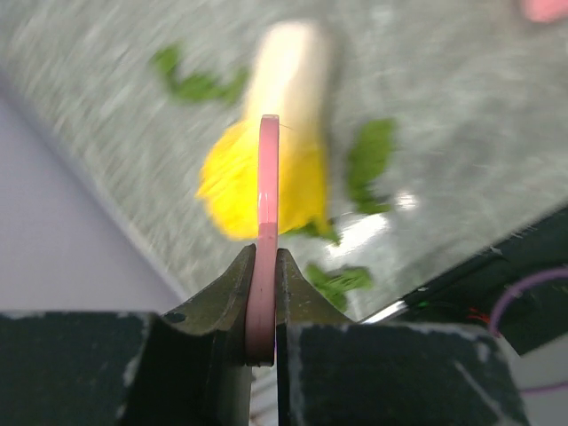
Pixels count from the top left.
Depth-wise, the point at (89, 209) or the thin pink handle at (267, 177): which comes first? The thin pink handle at (267, 177) is closest.
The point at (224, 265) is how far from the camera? Looks like 17.8 inches.
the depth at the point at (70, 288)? Maybe 15.4 inches.
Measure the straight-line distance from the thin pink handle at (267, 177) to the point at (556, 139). ~13.5 inches
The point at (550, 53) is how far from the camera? I'd estimate 12.7 inches.
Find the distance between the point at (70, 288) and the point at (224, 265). Around 7.0 inches.
